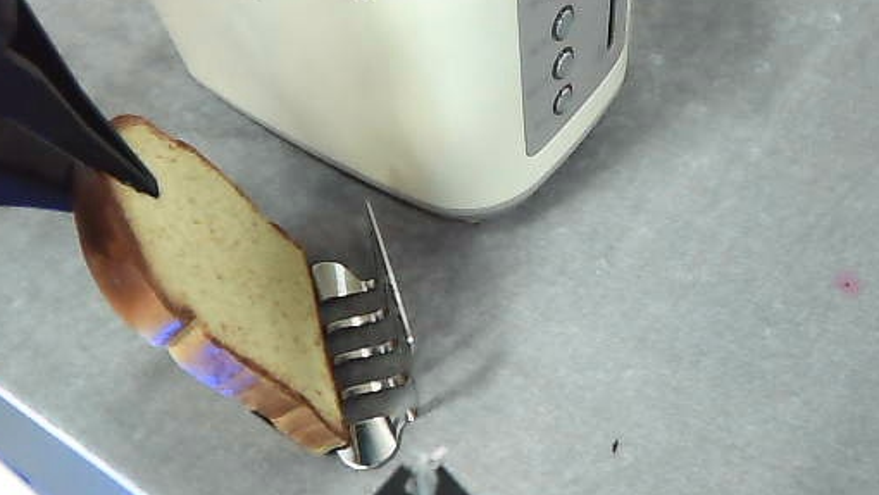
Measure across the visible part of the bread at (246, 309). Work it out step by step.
Physical size: about 13.0 cm
Edge pixels: (87, 172), (335, 386)
Size in the image = sqrt((335 - 87)^2 + (386 - 172)^2) = 328 px
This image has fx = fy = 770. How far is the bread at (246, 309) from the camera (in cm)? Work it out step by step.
Distance = focal length * physical size / size in the image = 770 * 13.0 / 328 = 30.5 cm
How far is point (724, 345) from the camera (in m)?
0.351
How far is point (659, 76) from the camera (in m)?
0.434
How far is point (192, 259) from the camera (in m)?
0.277
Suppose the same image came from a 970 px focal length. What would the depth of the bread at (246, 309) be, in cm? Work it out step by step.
Distance = focal length * physical size / size in the image = 970 * 13.0 / 328 = 38.4 cm
